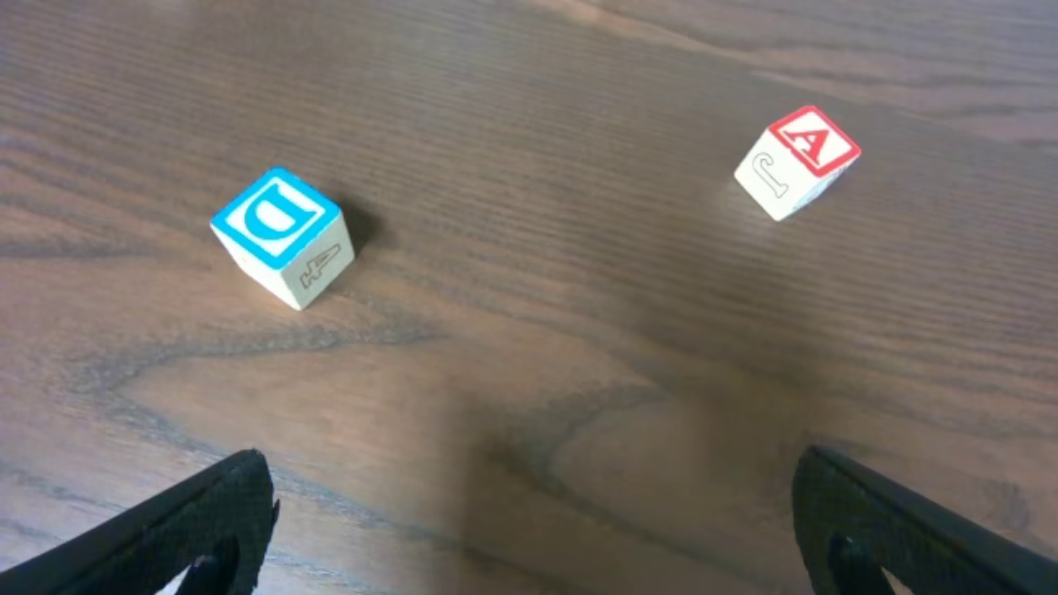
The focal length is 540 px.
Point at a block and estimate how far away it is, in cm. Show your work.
Location: (281, 230)
Edge pixels: (244, 191), (332, 280)
Span in the image = √((332 - 244)² + (280 - 191)²) = 125 px
Real span ≈ 4.0 cm
Depth = focal length × real span / span in the image = 540 × 4.0 / 125 = 17.3 cm
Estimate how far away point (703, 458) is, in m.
0.181
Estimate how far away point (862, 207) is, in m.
0.239
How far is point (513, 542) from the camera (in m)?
0.163
